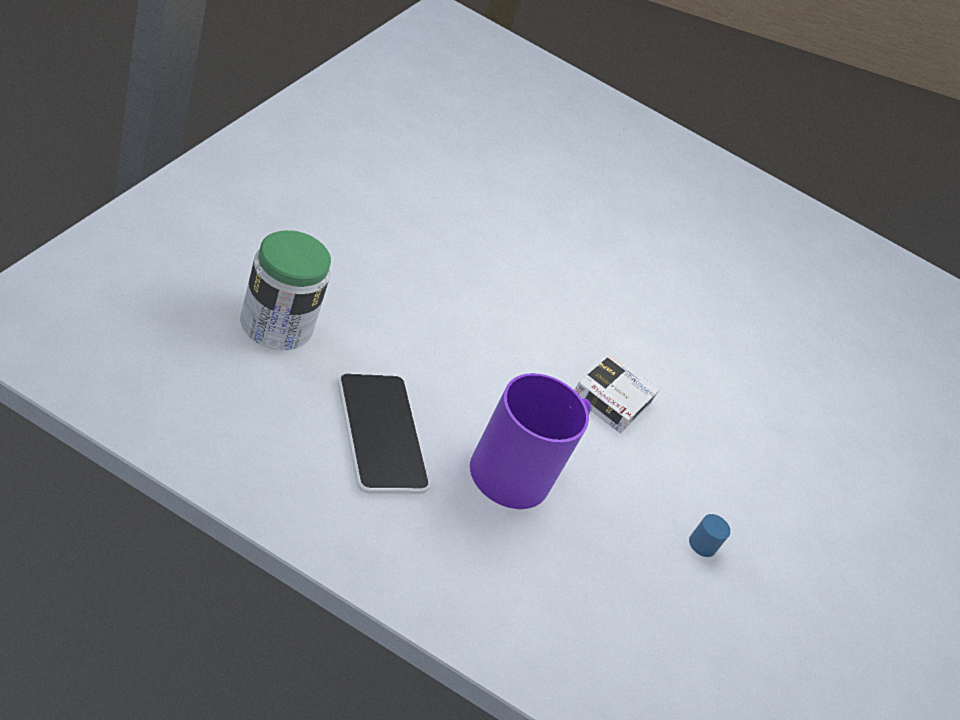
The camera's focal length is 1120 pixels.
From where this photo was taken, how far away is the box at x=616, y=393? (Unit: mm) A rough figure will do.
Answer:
Somewhere near 1293 millimetres.
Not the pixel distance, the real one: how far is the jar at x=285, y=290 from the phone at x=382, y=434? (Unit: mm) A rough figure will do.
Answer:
It comes to 178 millimetres.
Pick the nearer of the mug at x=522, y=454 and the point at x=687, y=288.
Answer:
The nearer one is the mug at x=522, y=454.
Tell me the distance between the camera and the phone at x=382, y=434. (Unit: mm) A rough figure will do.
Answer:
It's roughly 1159 millimetres from the lens.
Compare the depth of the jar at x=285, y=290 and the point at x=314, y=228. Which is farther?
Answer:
The point at x=314, y=228, by depth.
